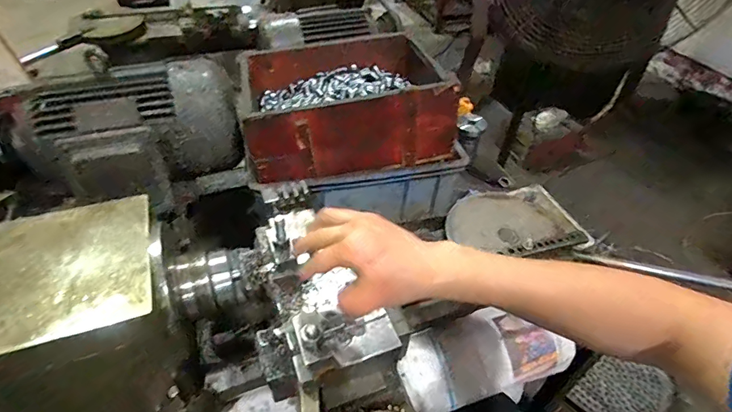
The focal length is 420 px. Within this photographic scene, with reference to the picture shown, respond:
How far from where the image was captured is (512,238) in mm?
645

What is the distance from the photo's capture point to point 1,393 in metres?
0.348

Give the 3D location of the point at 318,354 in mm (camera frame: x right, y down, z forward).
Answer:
(-45, 140, 399)

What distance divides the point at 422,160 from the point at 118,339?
552 mm

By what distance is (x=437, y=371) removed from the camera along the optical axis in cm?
61.6

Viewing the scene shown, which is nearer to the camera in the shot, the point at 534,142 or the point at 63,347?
the point at 63,347

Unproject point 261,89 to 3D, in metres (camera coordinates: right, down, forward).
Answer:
(-0.204, -0.227, 0.827)

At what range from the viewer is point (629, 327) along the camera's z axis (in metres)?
0.341

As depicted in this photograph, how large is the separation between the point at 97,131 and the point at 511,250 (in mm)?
610

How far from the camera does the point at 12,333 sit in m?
0.335

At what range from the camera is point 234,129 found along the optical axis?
700 millimetres

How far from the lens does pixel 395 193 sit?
0.796 metres

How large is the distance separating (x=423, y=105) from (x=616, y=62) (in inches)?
85.64

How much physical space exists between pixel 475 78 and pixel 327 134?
2139 mm

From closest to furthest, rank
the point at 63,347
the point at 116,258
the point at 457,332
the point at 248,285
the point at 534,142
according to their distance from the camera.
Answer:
1. the point at 63,347
2. the point at 116,258
3. the point at 248,285
4. the point at 457,332
5. the point at 534,142

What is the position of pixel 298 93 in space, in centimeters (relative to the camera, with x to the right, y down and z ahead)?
(-13.1, -21.8, 82.2)

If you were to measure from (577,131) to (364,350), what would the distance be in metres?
2.156

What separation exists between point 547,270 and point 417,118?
1.348 feet

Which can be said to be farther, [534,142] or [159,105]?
[534,142]

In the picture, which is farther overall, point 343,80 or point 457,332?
point 343,80

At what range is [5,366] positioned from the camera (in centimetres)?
32.8

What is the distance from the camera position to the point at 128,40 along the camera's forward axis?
120.4cm

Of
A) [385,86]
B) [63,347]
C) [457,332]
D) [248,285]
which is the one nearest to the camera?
[63,347]
